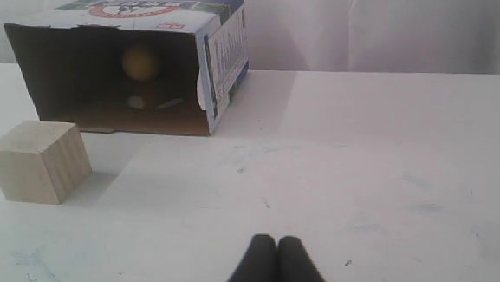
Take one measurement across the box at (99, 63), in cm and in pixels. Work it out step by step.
Physical size ≈ 32.1 cm
Opposite edges: (18, 63), (248, 63)
Size in pixels = 248 - 18 = 230 px
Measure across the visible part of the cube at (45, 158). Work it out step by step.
Physical size ≈ 8.4 cm
Opposite edges: (45, 122), (45, 203)
Size in pixels = 203 - 122 = 81 px
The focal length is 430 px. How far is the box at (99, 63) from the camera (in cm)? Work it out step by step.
Depth = focal length × physical size / size in pixels = 430 × 32.1 / 230 = 60.0 cm
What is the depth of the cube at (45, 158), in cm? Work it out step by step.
Depth = focal length × physical size / size in pixels = 430 × 8.4 / 81 = 44.6 cm
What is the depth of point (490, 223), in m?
0.385
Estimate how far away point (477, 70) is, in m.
0.757
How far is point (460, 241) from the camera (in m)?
0.367
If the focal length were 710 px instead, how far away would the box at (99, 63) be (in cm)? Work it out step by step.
Depth = focal length × physical size / size in pixels = 710 × 32.1 / 230 = 99.1 cm
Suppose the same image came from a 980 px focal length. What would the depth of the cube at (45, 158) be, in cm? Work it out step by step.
Depth = focal length × physical size / size in pixels = 980 × 8.4 / 81 = 101.6 cm
